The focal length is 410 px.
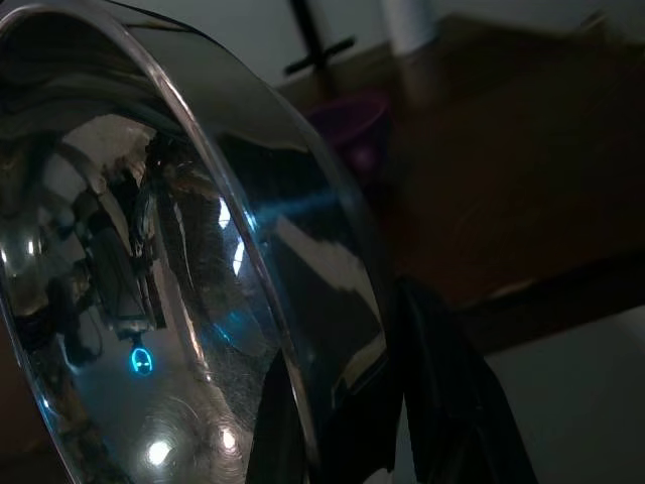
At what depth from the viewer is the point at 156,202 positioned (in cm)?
15.8

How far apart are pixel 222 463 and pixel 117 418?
0.052 metres

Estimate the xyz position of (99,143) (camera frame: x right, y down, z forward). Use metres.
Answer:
(-0.082, -0.035, 0.149)

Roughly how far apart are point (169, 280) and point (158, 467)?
79 millimetres

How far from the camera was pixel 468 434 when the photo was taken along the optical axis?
2.50 inches

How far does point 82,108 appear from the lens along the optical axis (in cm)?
13.5

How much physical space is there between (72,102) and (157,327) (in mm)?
93

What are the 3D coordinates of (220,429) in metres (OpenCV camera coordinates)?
(-0.042, 0.077, 0.165)

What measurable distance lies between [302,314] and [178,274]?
4.62 inches

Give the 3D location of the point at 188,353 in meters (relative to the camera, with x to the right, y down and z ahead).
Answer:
(-0.057, 0.049, 0.172)

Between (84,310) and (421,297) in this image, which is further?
(84,310)

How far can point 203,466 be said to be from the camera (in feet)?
0.546

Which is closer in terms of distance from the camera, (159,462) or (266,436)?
(266,436)

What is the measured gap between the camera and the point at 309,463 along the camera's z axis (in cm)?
6.4

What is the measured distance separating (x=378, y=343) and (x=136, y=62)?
0.062 m

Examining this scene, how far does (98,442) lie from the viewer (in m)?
0.172

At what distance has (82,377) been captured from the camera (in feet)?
0.581

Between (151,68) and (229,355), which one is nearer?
(151,68)

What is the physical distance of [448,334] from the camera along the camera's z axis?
74 mm

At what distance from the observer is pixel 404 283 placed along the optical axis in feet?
0.258

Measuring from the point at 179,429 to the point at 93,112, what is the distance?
128 mm
